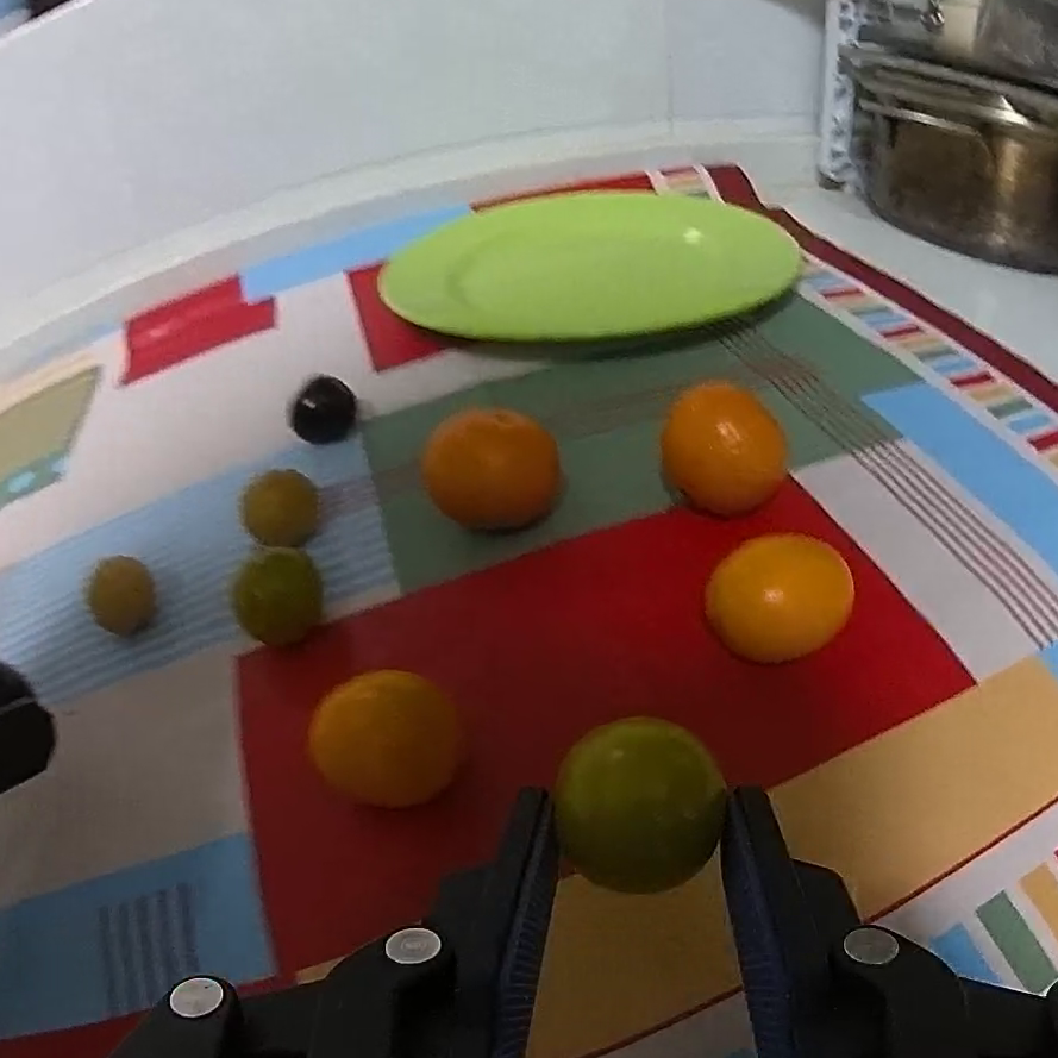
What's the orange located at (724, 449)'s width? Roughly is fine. 4 centimeters
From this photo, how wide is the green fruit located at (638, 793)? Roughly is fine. 3 centimeters
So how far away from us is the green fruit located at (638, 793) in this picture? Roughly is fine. 11 centimeters
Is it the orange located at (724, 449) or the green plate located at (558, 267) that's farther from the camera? the green plate
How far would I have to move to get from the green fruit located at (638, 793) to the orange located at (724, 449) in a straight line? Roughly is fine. 13 centimeters
